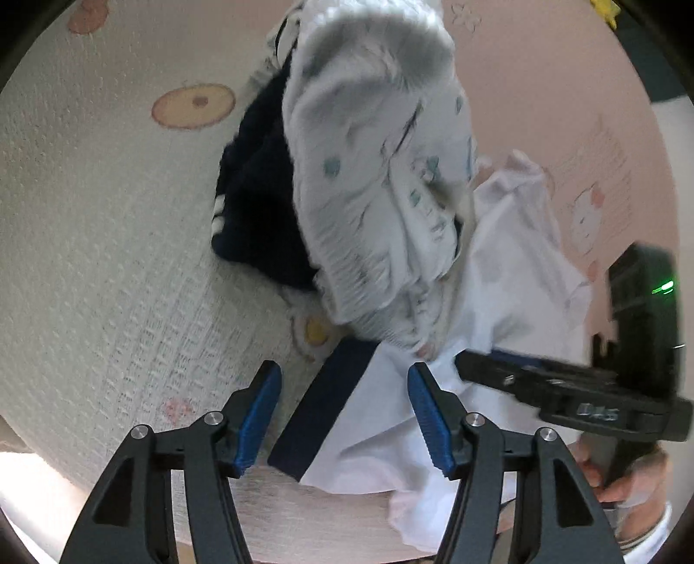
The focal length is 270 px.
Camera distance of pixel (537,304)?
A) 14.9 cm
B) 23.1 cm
B
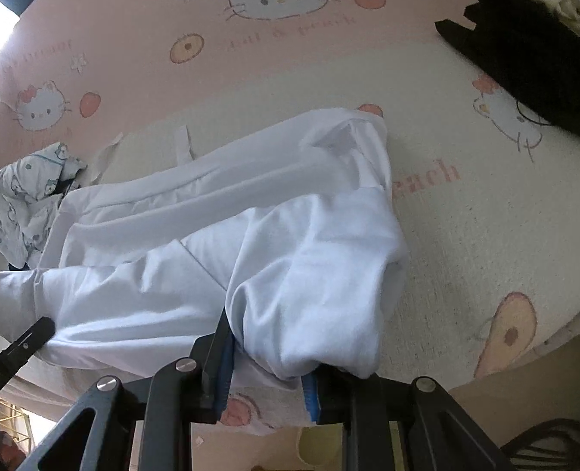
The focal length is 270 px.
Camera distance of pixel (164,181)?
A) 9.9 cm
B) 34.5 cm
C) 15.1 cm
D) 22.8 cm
D
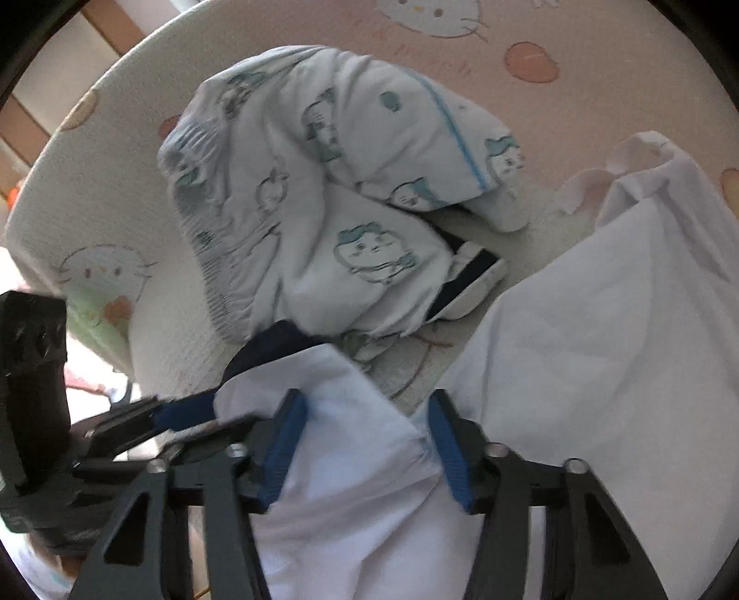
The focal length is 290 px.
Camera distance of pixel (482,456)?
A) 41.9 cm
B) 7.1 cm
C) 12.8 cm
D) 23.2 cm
B
